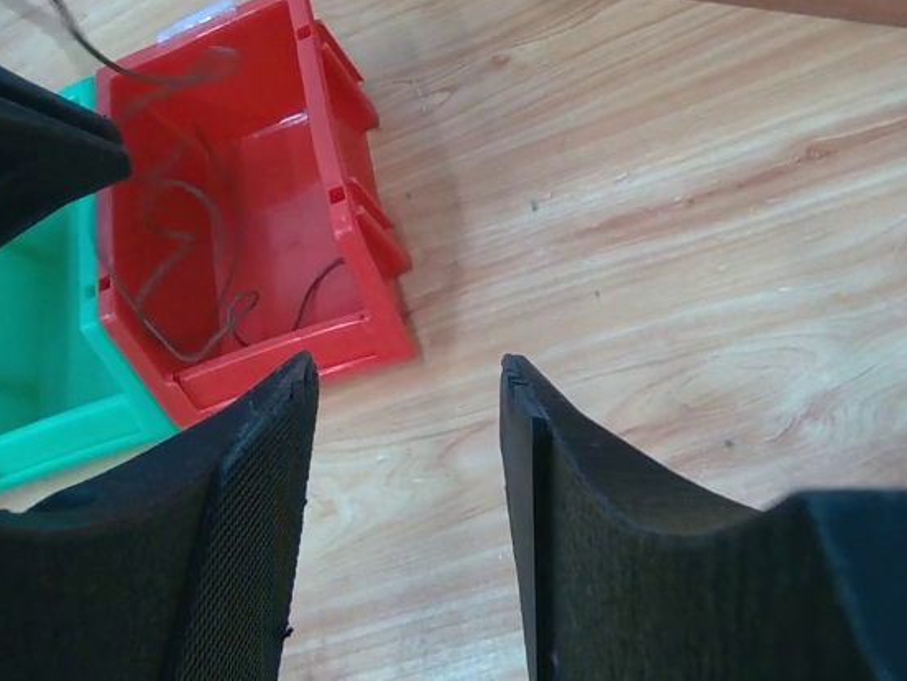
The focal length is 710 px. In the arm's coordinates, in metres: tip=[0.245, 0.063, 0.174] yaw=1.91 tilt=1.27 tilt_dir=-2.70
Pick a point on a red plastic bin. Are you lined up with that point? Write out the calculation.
Red plastic bin: pixel (253, 134)
Going straight down, the gripper lands at: (557, 469)
Offset right in the image ≈ -0.163 m
Offset up in the image ≈ 0.194 m
Image right, in the arm's axes = (cos(yaw), sin(yaw)) = (cos(1.91), sin(1.91)) = (-0.333, 0.943)
Image up, in the arm's axes = (-sin(yaw), cos(yaw)) = (-0.943, -0.333)
Move = offset right * image right + offset up * image up = -0.163 * (-0.333, 0.943) + 0.194 * (-0.943, -0.333) = (-0.129, -0.218) m
Goal = tip + move = (0.245, 0.063) + (-0.129, -0.218) = (0.116, -0.155) m
Distance to move = sqrt((-0.129)^2 + (-0.218)^2) = 0.253 m
Lined up (within 0.02 m)? 0.253 >= 0.02, so no
